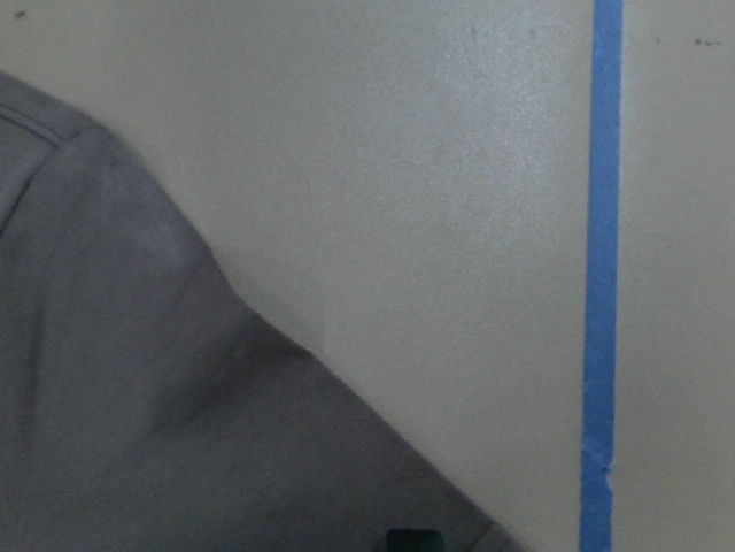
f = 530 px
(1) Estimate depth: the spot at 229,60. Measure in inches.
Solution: Measured from the camera, the spot at 229,60 is 7.5 in away.
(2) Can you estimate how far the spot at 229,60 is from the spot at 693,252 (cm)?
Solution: Measured in 3D, the distance from the spot at 693,252 to the spot at 229,60 is 17.3 cm.
